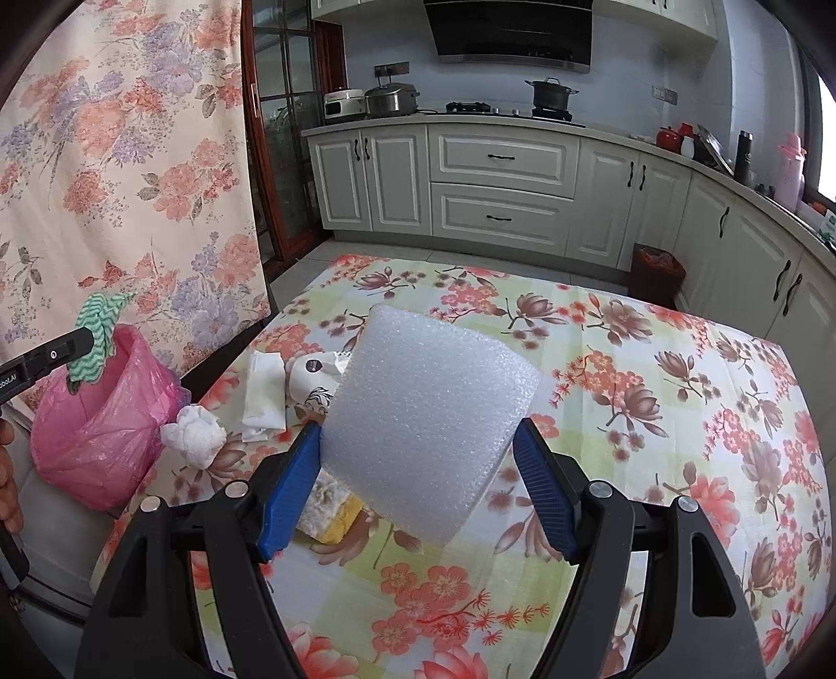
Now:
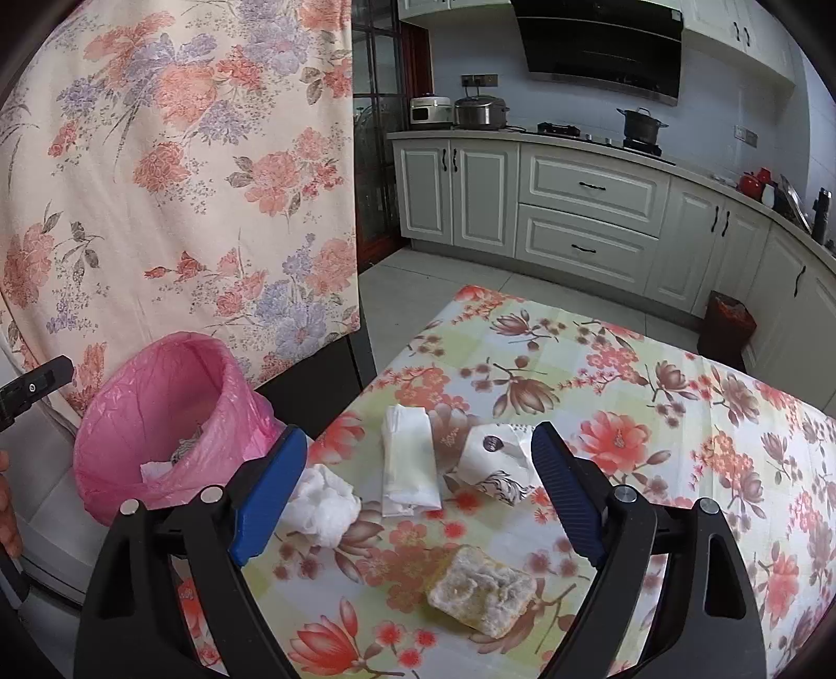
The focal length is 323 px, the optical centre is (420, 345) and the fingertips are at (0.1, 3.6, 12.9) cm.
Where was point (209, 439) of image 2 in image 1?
[117, 393]
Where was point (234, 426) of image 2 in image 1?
[139, 383]
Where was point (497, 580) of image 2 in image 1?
[315, 483]
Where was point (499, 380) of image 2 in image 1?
[352, 326]
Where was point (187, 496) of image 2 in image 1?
[105, 442]
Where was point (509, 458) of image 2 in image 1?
[327, 376]
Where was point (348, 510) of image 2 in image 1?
[210, 432]
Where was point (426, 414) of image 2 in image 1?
[282, 357]
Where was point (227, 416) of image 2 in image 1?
[131, 374]
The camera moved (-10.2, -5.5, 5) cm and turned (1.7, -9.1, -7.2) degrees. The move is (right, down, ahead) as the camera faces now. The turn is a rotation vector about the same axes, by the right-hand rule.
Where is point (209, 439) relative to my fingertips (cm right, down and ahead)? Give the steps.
Match in image 1: (117, 393)
Lens distortion: too large to triangulate
Depth by eye: about 20.2 cm
Right of the camera: about -16.2 cm
Down from the camera: about 7.3 cm
Offset = (right, down, depth) - fingertips = (-16.2, 7.3, 20.2) - (0.1, 3.6, 12.9) = (-16.3, 3.7, 7.3) cm
Between the fingers? no
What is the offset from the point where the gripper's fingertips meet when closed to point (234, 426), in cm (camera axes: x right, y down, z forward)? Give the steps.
Match in image 1: (139, 383)
Lens distortion: too large to triangulate
Depth by eye: about 23.3 cm
Right of the camera: about -15.6 cm
Down from the camera: about 6.8 cm
Offset = (right, down, depth) - fingertips = (-15.6, 6.8, 23.3) - (0.1, 3.6, 12.9) = (-15.7, 3.2, 10.4) cm
Between the fingers? no
